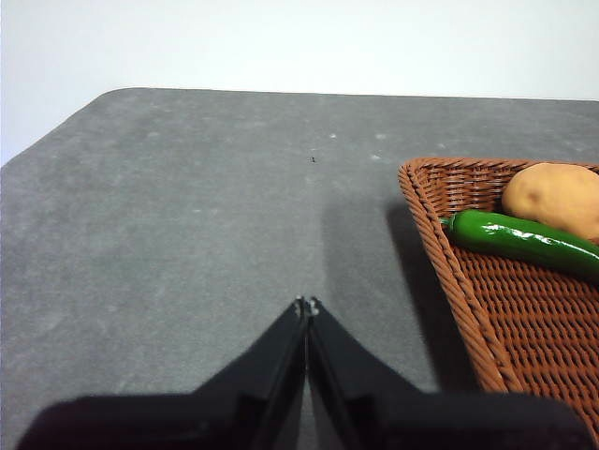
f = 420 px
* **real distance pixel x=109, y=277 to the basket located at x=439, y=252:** 0.237 meters
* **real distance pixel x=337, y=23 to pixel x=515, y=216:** 0.484 meters
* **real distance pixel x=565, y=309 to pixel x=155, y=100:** 0.632 meters
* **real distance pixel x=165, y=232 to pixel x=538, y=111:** 0.638 meters
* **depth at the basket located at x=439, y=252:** 0.255 meters
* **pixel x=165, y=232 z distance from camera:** 0.371 meters
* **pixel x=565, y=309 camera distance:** 0.291 meters
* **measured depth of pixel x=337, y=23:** 0.686 meters
